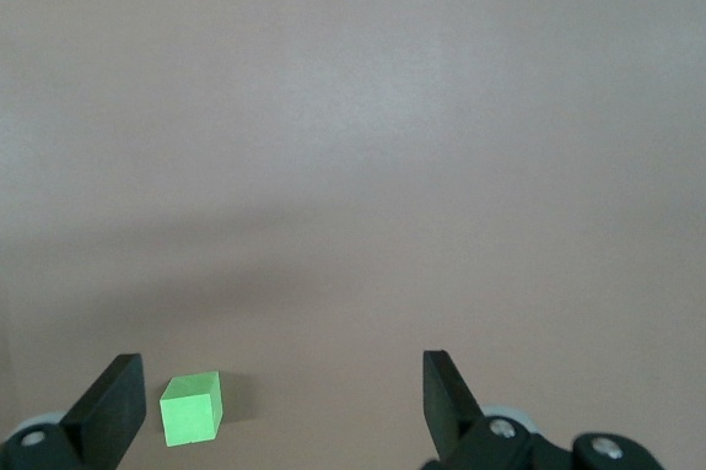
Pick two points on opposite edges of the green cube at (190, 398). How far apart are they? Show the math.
Actual size ~ 7.8 cm
Endpoints: (187, 376), (196, 441)
Size in the image = sqrt((196 - 187)**2 + (441 - 376)**2) = 66 px
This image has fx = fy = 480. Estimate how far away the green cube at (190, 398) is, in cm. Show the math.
Depth = focal length * actual size / size in the image = 480 * 7.8 / 66 = 56.7 cm
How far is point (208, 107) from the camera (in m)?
0.60
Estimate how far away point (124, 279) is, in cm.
61.0
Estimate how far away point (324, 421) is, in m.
0.63
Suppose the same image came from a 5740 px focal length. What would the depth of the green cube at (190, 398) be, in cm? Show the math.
Depth = focal length * actual size / size in the image = 5740 * 7.8 / 66 = 678.4 cm
